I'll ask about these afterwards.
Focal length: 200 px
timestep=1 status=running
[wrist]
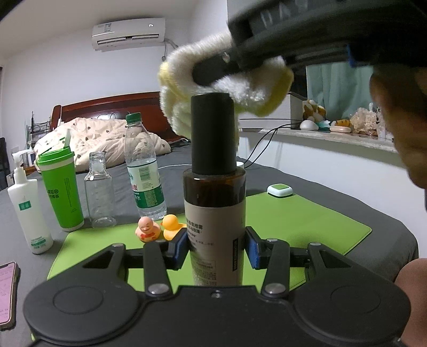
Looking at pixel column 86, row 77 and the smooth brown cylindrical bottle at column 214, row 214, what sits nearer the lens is the smooth brown cylindrical bottle at column 214, row 214.
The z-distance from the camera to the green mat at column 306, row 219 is 35.8 cm.
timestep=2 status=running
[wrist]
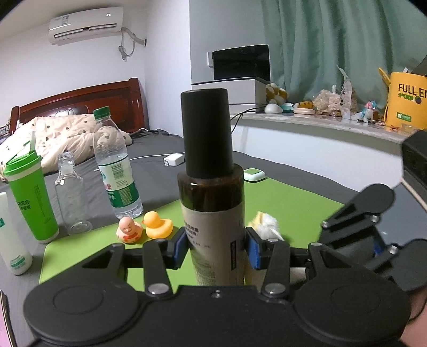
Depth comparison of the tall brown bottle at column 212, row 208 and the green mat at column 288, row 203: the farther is the green mat.
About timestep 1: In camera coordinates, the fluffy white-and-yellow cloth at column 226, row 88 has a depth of 10.5 cm.
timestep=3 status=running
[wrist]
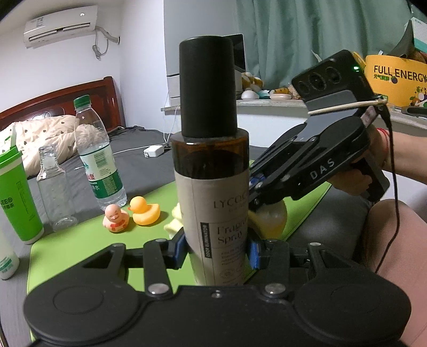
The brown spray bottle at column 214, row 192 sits 9.9 cm from the camera.
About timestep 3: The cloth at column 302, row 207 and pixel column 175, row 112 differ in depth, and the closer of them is the cloth at column 302, row 207.
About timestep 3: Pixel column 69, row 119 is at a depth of 103.2 cm.
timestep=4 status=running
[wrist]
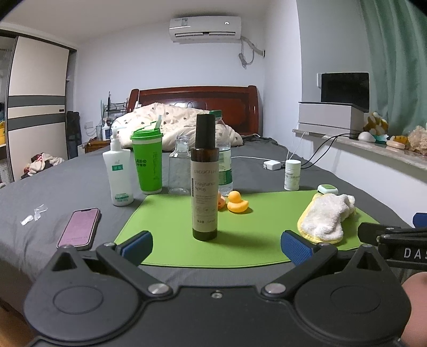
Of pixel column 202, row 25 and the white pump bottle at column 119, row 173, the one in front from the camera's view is the white pump bottle at column 119, row 173.
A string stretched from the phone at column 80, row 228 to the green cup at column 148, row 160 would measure 25.2 cm.
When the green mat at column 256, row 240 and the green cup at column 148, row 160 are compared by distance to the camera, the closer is the green mat.
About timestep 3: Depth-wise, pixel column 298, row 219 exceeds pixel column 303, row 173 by 14.1 cm.
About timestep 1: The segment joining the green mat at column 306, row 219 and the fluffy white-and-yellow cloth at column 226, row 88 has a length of 33.0 cm.
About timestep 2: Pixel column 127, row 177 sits 35.1 cm from the camera.
